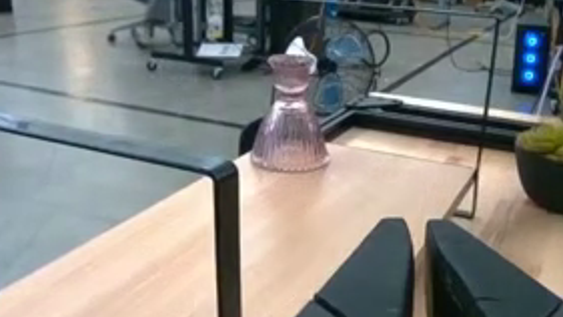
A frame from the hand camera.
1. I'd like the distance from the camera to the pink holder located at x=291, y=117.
559 millimeters
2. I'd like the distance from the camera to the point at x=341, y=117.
855 millimeters
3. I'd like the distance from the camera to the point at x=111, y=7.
5318 millimeters
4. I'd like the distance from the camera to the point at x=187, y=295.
375 millimeters
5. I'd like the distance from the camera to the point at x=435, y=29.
4198 millimeters
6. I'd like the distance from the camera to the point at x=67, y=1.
5338 millimeters
